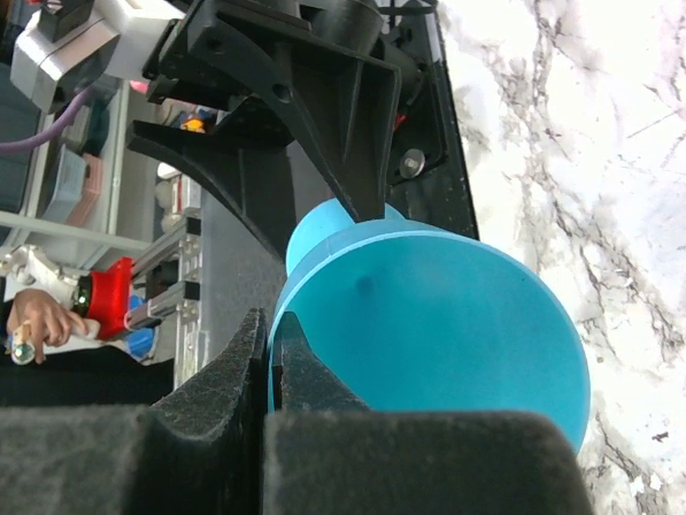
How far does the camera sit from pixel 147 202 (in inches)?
89.09

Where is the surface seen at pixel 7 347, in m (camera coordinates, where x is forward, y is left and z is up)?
(0.933, 0.673, -0.181)

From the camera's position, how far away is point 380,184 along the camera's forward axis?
0.795ft

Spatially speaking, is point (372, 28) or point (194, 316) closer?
point (372, 28)

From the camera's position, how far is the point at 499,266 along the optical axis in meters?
0.144

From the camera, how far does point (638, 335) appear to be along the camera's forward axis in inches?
12.96

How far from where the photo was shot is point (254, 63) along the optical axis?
200 mm

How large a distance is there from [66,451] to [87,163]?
7.657 ft

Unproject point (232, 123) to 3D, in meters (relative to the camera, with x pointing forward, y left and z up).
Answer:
(0.286, 0.065, 0.078)

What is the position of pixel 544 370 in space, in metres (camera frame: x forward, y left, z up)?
(0.138, -0.053, -0.030)

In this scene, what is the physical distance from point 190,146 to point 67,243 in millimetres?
1989

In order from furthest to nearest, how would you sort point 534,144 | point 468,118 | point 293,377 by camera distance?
point 468,118
point 534,144
point 293,377

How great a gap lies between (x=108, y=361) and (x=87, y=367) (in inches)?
1.77

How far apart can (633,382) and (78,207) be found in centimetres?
211.8

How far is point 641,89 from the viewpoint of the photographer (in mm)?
355

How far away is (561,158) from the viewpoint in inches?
15.31

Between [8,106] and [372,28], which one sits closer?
[372,28]

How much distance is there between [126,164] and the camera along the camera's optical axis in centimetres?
221.9

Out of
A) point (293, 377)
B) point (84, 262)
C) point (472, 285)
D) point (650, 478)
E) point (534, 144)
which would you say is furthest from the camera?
point (84, 262)

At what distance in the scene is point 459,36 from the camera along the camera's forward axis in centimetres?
48.7

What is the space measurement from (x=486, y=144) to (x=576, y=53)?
9.2 centimetres

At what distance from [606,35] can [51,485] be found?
1.463 ft

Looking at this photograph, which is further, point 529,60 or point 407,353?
point 529,60
